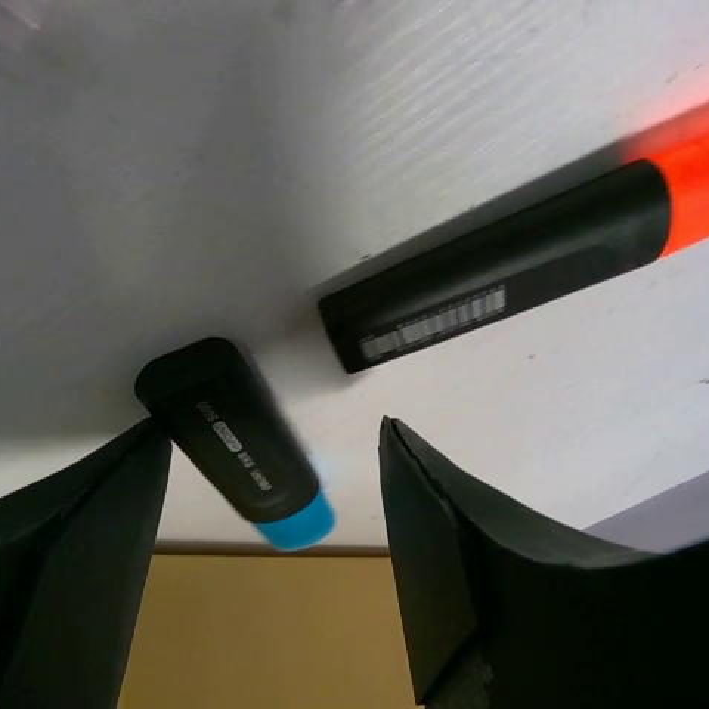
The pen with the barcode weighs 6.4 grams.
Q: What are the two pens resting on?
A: They are lying on a pale, whitish-grey surface.
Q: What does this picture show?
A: Two black highlighter-style pens, one with a blue end and one with an orange end, lie on a pale surface in front of dark gripper fingers.
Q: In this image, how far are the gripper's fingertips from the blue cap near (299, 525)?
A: 1.8 inches, roughly.
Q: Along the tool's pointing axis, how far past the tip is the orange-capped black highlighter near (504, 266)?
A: About 0.3 inches.
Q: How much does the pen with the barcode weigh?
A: 6.4 grams
